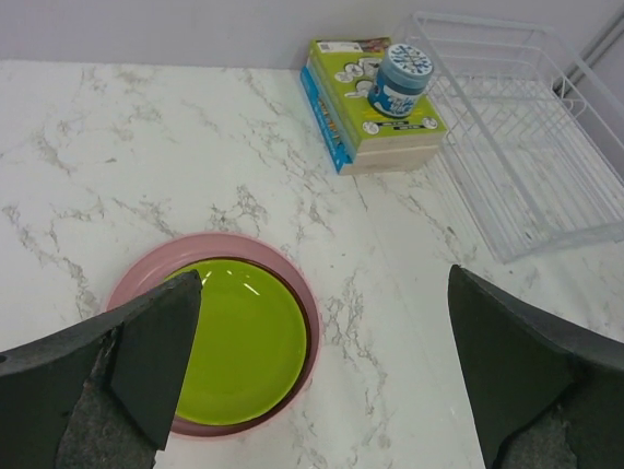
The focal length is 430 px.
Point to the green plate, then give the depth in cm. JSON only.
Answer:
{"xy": [239, 340], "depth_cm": 40.9}

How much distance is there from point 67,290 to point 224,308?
0.148 m

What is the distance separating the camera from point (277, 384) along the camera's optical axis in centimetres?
38.9

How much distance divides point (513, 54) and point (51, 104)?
2.469 feet

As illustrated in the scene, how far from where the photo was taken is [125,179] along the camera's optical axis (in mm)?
489

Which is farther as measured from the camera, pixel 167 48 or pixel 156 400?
pixel 167 48

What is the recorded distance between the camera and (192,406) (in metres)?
0.362

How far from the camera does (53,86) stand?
53.4 centimetres

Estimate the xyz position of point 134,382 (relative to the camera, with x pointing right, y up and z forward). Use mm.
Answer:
(-41, -34, 101)

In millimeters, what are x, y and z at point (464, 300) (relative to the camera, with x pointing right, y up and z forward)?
(46, -20, 129)

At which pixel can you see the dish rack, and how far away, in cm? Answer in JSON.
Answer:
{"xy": [540, 149], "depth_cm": 72.6}

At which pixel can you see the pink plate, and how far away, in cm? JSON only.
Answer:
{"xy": [218, 247], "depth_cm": 45.5}

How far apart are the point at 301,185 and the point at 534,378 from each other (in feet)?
1.563

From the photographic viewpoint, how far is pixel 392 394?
0.433 metres

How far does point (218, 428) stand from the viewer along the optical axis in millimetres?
355

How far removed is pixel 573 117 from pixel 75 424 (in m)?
0.964

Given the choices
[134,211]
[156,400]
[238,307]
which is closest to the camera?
[156,400]

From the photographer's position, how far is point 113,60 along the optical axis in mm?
578

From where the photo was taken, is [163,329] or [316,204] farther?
[316,204]

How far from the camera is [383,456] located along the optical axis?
0.399 meters
